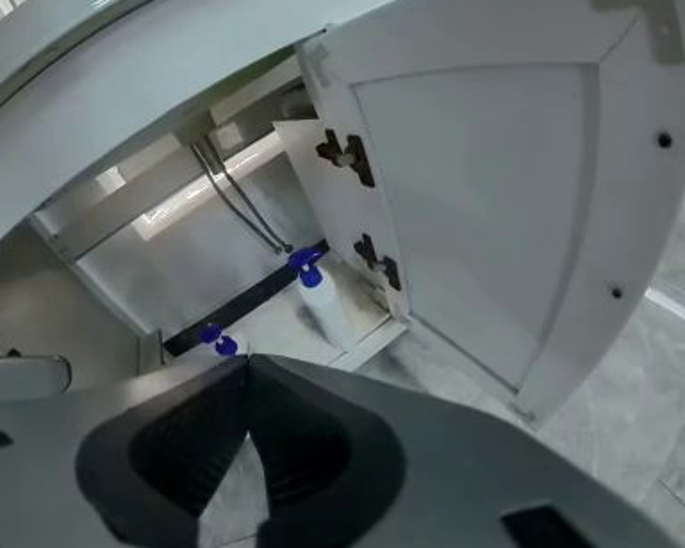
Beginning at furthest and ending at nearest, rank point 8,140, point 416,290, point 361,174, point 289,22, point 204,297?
point 204,297 > point 416,290 > point 361,174 > point 289,22 > point 8,140

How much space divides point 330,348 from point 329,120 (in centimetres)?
39.0

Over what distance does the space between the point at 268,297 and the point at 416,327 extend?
0.595m

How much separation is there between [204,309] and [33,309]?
0.536 metres

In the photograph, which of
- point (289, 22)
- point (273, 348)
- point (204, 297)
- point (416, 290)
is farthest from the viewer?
point (204, 297)

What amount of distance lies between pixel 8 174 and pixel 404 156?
0.361m

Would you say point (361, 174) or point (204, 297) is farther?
point (204, 297)

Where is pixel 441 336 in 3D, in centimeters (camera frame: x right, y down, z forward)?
(14.7, 9.3, 41.8)

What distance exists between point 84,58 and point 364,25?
0.227 m

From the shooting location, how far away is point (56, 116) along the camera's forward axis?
110 mm

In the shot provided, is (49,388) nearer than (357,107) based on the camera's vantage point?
Yes

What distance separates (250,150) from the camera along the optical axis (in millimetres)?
650

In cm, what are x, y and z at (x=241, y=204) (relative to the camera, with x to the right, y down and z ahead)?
(-27.3, -18.9, 69.1)

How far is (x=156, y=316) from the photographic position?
733 mm

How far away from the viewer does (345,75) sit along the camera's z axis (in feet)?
0.679

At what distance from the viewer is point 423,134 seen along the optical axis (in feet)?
0.662

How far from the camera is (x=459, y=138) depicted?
180 mm

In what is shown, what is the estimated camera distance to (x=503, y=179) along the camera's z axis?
178mm

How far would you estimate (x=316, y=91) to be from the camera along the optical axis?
0.869 feet

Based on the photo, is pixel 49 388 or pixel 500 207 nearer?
pixel 49 388

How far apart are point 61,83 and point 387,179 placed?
32.1 cm

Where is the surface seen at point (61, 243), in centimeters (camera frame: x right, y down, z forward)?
(-68.2, -4.1, 43.5)

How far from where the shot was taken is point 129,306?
2.141ft
